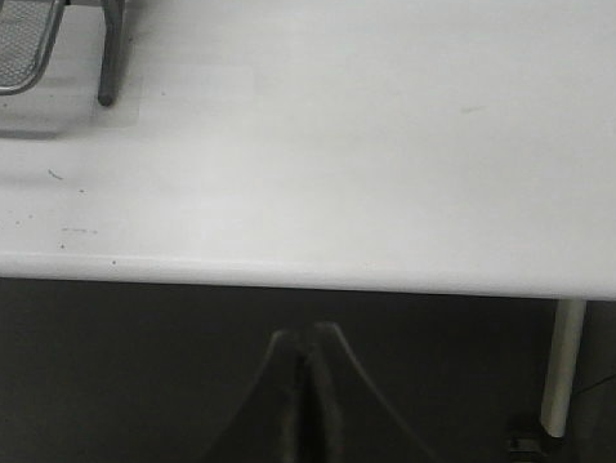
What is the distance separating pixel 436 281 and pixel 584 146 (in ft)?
0.469

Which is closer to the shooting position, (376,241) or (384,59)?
(376,241)

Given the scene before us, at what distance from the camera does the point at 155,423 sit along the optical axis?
108.8cm

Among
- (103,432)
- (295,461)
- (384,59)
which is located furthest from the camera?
(103,432)

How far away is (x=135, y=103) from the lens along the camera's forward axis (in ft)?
1.361

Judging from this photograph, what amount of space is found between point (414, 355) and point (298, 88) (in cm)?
60.8

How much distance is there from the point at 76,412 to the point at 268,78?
859 mm

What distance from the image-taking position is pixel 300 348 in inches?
4.11

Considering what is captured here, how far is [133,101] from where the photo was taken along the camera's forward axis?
41.5 cm

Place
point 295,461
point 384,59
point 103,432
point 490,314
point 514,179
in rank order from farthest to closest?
point 103,432
point 490,314
point 384,59
point 514,179
point 295,461

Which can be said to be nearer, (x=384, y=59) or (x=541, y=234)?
(x=541, y=234)

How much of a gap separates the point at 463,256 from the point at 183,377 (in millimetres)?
791

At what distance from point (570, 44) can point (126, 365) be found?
0.893 metres

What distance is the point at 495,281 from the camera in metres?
0.377

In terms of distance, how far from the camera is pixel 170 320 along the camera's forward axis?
0.944 meters

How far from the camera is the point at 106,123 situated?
407 mm

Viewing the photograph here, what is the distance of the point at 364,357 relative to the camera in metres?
0.956

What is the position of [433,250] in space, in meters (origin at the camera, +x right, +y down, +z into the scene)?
(0.075, 0.011, 0.383)

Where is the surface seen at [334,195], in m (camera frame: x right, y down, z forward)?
(0.016, -0.023, 0.395)

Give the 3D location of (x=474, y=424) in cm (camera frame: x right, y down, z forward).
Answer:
(25.8, 29.8, 100.4)

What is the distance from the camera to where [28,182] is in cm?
38.6

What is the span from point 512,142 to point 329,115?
12.1 cm

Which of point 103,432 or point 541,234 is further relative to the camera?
point 103,432
